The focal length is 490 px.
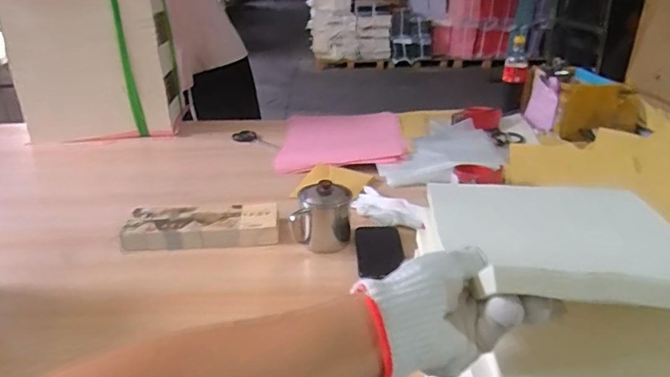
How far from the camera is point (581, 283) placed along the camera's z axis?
29.9cm

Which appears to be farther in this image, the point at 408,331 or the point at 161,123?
the point at 161,123

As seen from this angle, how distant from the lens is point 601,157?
108.9 centimetres

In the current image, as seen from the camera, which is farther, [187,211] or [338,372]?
[187,211]

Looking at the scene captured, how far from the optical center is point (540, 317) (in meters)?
0.312

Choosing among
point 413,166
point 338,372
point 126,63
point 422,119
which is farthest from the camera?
point 422,119

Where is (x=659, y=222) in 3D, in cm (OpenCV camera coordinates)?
(39.9, 4.2, 60.5)

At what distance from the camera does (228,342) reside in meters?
0.280

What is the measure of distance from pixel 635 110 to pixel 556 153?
331 mm

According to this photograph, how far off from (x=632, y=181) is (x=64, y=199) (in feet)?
3.858

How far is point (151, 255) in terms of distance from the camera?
82.7cm

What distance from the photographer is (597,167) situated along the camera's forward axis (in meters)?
1.065

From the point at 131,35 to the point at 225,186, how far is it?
505 millimetres

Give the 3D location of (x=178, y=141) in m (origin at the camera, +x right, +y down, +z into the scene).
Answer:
(-0.420, -0.125, 1.316)

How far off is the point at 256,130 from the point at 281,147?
13.8cm

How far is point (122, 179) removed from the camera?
3.585 ft

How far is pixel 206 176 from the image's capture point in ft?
3.681

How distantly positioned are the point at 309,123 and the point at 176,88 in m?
0.400

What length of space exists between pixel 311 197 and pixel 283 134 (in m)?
0.565

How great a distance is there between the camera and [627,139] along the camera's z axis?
43.74 inches

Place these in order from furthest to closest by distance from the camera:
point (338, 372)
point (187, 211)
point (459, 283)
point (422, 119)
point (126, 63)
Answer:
point (422, 119)
point (126, 63)
point (187, 211)
point (459, 283)
point (338, 372)

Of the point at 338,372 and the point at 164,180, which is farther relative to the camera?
the point at 164,180

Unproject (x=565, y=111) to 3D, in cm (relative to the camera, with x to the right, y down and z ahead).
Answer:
(60.3, -20.0, 128.6)
